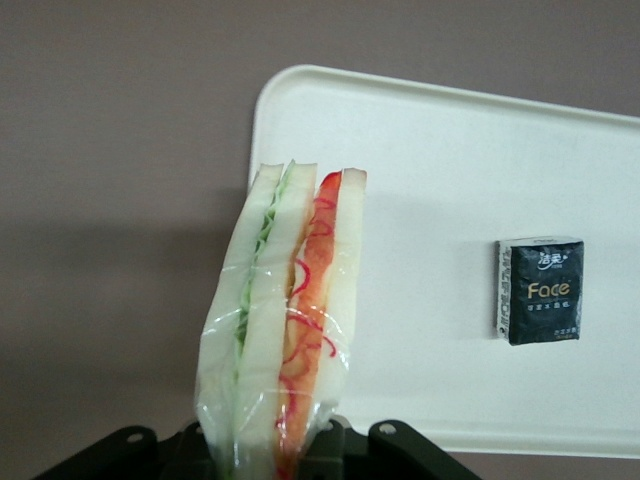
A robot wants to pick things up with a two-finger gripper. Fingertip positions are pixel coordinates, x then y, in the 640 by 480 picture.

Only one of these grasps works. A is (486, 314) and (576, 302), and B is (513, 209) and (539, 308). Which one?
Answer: A

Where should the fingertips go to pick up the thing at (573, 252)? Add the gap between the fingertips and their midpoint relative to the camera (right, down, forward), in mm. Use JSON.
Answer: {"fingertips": [[477, 270], [586, 267]], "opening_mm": 87, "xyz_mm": [157, 18, 288]}

